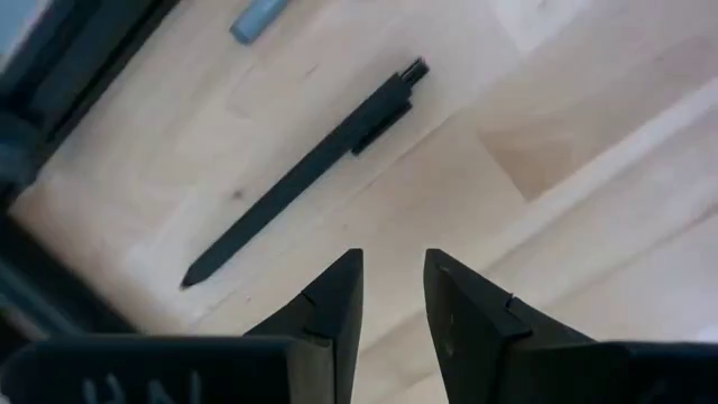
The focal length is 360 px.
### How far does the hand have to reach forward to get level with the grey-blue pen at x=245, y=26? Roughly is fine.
The approach depth from the fingertips to the grey-blue pen at x=245, y=26 is about 5 cm.

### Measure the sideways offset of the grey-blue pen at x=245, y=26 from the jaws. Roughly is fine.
The lateral move that lines the hand up with the grey-blue pen at x=245, y=26 is 5 cm to the left.

